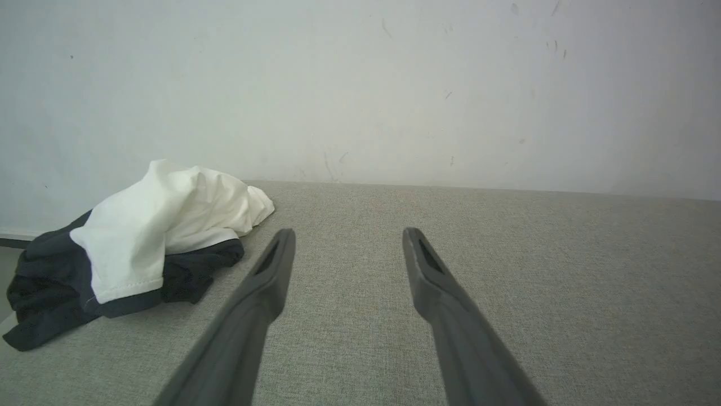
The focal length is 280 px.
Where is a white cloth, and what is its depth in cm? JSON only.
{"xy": [188, 207], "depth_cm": 26.7}
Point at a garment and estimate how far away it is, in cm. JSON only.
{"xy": [133, 257], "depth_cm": 21.2}
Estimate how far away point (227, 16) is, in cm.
48.2
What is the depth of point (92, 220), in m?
0.267
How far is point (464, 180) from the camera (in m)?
0.601
